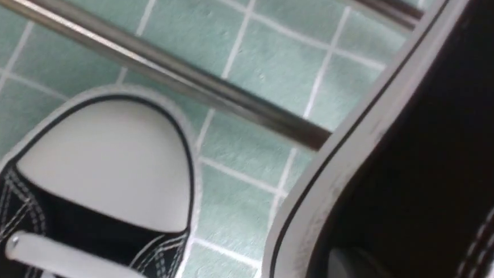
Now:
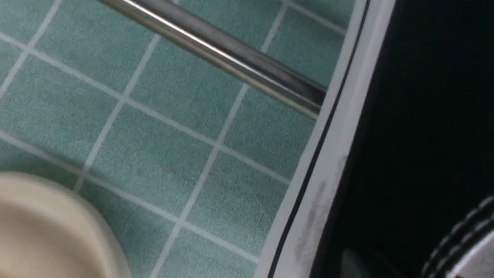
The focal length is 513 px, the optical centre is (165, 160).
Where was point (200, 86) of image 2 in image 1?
out of view
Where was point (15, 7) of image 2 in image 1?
out of view
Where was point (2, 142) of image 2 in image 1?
out of view
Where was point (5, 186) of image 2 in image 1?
out of view
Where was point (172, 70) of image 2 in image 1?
out of view
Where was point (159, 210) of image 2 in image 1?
out of view
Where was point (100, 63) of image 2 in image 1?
out of view
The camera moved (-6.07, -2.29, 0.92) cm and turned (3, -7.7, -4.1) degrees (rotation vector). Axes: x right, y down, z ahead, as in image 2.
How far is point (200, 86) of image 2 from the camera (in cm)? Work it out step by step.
Match in image 1: out of view, so can't triangulate
Depth: about 24.9 cm
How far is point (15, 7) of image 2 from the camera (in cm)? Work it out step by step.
Match in image 1: out of view, so can't triangulate
Depth: about 24.8 cm
